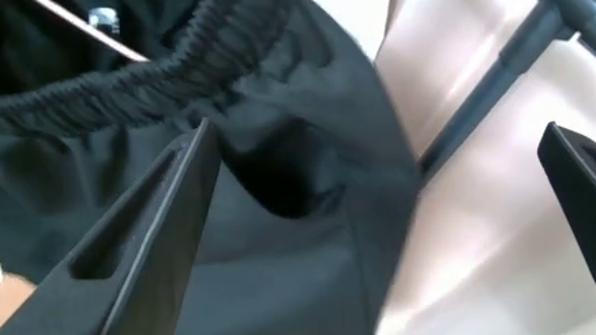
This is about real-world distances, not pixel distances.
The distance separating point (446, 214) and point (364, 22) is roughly 12 inches.
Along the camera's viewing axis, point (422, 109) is 22 inches out.
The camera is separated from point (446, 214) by 25 inches.
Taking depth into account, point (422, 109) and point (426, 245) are 10 inches apart.
